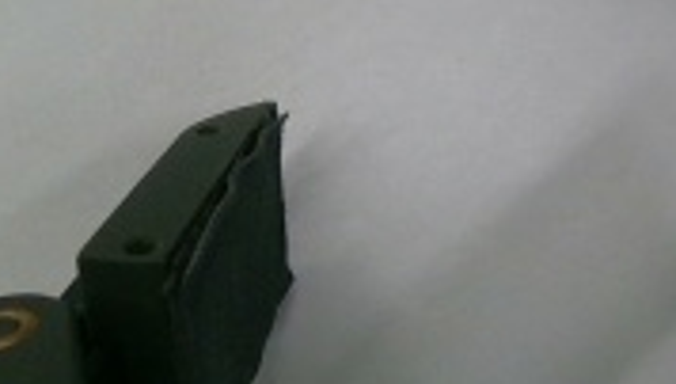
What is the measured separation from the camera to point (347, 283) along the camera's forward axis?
98 millimetres

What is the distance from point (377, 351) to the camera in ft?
0.32

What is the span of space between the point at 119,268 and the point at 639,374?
60 millimetres

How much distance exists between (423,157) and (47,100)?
45 millimetres

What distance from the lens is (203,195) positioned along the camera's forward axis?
78 mm

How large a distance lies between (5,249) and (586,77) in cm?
7.3

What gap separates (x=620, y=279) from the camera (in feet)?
0.32

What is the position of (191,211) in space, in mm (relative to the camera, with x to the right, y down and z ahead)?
(-13, 1, 75)

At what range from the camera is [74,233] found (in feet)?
0.33

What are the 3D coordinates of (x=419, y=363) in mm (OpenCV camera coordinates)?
(10, 19, 96)

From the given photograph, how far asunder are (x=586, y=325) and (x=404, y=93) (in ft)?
0.12

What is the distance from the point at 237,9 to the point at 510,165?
40 millimetres

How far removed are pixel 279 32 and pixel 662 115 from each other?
51 millimetres

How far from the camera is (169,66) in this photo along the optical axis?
0.10m

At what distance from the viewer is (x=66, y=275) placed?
99 mm

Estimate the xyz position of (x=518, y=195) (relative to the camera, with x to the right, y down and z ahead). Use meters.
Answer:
(0.022, 0.000, 0.099)

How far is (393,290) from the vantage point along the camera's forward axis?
0.319 ft

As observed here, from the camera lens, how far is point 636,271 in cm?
9.7
